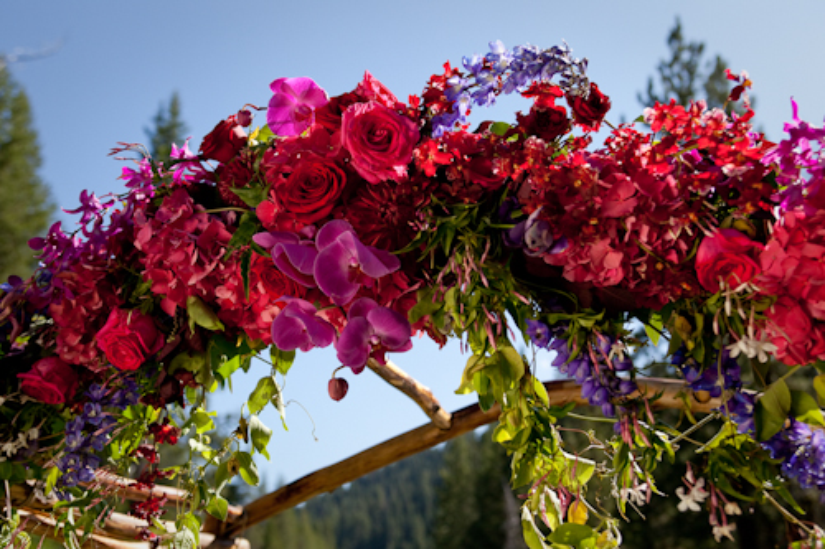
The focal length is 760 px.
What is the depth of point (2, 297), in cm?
108.5
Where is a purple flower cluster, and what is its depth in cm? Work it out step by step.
Position in the image: (340, 286)
Endpoints: (291, 233), (383, 361)
Size in the image = √((383 - 291)² + (361 - 233)²) = 158 px
Physical size ≈ 15.8 cm
Depth = focal length · physical size / size in the image = 760 · 15.8 / 158 = 76.0 cm
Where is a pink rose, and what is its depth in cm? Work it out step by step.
Position in the image: (378, 140)
Endpoints: (353, 104), (401, 178)
Size in the image = √((401 - 353)² + (178 - 104)²) = 88 px
Physical size ≈ 8.6 cm
Depth = focal length · physical size / size in the image = 760 · 8.6 / 88 = 74.3 cm
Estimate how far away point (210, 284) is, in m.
0.867
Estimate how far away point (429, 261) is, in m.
0.806
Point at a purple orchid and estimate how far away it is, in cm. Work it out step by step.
Position in the image: (347, 262)
Endpoints: (315, 244), (386, 274)
Size in the image = √((386 - 315)² + (274 - 244)²) = 77 px
Physical size ≈ 7.5 cm
Depth = focal length · physical size / size in the image = 760 · 7.5 / 77 = 74.0 cm
